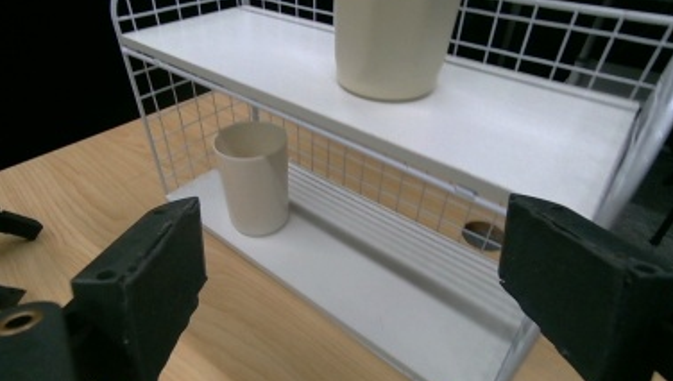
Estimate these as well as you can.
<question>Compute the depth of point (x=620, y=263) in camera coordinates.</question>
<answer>Depth: 6.6 cm.</answer>
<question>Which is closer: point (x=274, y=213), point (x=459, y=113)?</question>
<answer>The nearer one is point (x=459, y=113).</answer>
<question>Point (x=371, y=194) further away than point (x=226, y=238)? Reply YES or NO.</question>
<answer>YES</answer>
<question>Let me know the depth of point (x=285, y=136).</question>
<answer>Close to 37.9 cm.</answer>
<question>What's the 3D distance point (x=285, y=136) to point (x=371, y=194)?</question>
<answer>The distance is about 16.3 cm.</answer>
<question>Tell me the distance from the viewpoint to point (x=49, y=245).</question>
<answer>It's about 40.9 cm away.</answer>
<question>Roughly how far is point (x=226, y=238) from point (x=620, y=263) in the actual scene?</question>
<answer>38.0 cm</answer>
